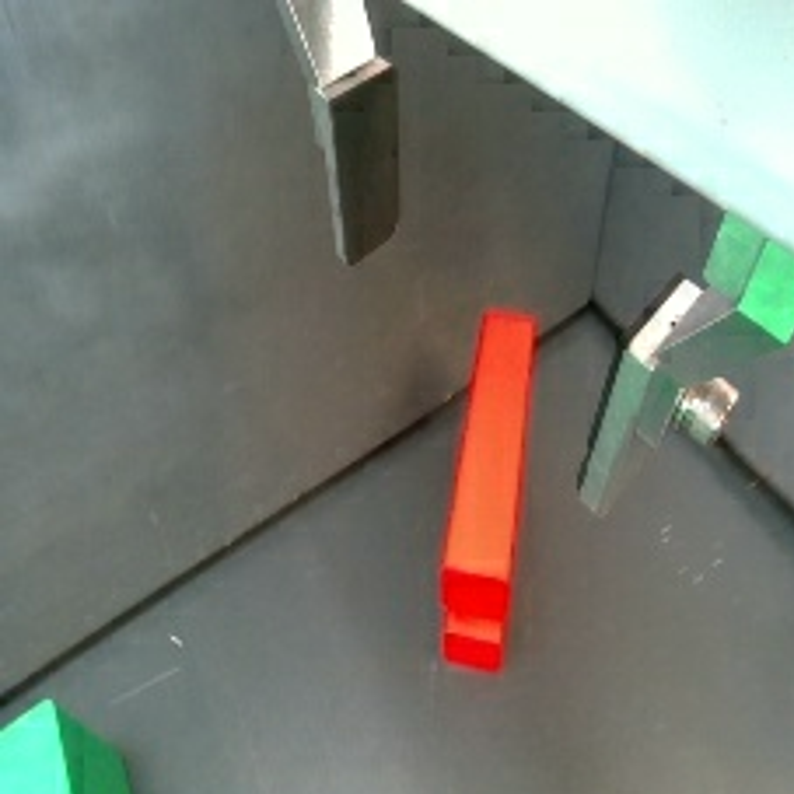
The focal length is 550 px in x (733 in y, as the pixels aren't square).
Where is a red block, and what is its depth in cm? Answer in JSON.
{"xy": [477, 568], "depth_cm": 18.7}
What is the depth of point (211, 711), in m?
0.230
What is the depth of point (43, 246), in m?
0.221
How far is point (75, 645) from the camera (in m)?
0.237
